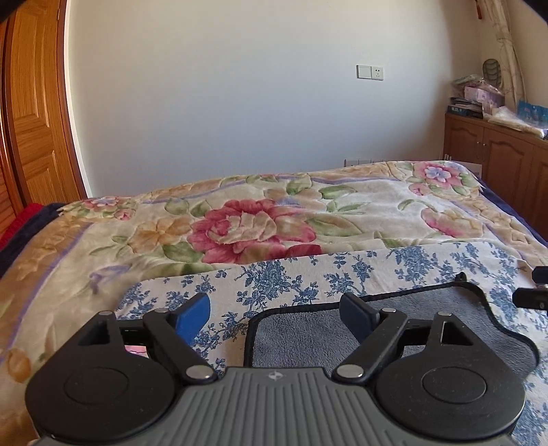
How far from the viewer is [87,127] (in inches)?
47.37

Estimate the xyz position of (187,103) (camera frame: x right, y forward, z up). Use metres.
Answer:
(-0.502, 1.235, 0.754)

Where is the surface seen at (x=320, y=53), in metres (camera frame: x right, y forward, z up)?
(0.243, 1.136, 1.020)

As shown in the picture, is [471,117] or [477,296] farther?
[471,117]

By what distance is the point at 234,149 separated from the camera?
4.584 ft

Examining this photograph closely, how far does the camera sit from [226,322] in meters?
0.284

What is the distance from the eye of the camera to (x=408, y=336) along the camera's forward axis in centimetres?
8.8

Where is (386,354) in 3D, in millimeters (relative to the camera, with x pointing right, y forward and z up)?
(34, 68, -36)

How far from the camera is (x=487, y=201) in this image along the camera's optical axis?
0.554m

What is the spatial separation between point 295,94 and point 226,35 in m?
0.531

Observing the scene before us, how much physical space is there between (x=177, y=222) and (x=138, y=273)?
7.92 inches

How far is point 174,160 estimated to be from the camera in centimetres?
139.8

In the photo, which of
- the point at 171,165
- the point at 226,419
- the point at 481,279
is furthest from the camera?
the point at 171,165

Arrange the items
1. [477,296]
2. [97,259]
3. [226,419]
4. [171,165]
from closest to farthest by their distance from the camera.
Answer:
[226,419], [477,296], [97,259], [171,165]

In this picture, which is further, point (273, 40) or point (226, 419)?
point (273, 40)

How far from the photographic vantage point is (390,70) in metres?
1.177

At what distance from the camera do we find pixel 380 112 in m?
1.318

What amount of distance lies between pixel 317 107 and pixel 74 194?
5.275 ft

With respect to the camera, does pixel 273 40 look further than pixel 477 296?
Yes

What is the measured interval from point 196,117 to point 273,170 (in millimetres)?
556

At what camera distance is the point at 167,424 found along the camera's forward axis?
0.129ft

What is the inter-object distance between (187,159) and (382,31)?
142.7 cm

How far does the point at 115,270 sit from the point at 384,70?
1609 millimetres
